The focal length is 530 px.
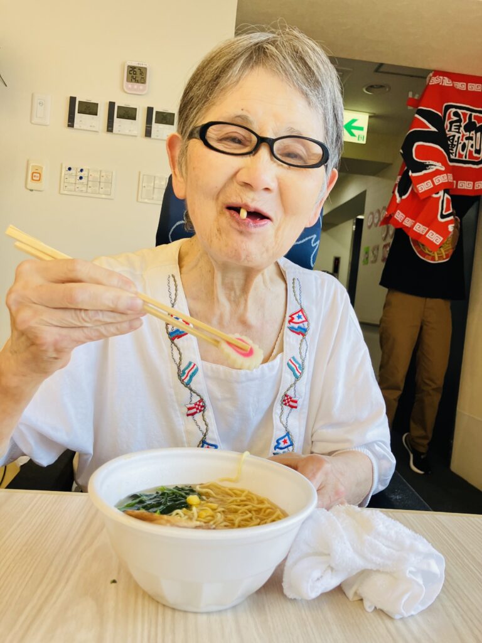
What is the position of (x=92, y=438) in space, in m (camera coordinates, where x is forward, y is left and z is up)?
(1.11, 0.31, -0.25)

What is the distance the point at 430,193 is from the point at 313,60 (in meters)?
2.52

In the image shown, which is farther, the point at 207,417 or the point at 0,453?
the point at 207,417

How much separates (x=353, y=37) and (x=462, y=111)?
0.85 meters

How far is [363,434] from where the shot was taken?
115 centimetres

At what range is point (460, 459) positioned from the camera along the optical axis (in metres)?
3.67

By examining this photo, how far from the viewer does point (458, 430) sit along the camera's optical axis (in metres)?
3.68

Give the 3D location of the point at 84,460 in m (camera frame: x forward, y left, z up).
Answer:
(1.13, 0.33, -0.30)

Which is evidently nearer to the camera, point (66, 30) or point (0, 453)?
point (0, 453)

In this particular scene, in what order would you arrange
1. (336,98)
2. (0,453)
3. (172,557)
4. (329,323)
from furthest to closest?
(329,323) > (336,98) > (0,453) > (172,557)

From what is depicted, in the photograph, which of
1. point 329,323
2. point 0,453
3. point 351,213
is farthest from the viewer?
point 351,213

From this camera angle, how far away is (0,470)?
2.25m

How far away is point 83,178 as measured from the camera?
108 inches

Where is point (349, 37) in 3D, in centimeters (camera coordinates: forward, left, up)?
(317, -65, 170)

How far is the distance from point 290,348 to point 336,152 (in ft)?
1.43

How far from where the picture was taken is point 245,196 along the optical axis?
3.15ft

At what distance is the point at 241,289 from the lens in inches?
45.3

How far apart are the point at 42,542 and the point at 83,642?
211 millimetres

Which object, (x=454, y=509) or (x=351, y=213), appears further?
(x=351, y=213)

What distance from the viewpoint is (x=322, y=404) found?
4.02 ft

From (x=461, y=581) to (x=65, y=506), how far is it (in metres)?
0.57

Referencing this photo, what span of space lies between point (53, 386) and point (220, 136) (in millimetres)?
575

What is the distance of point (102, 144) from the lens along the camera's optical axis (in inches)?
108
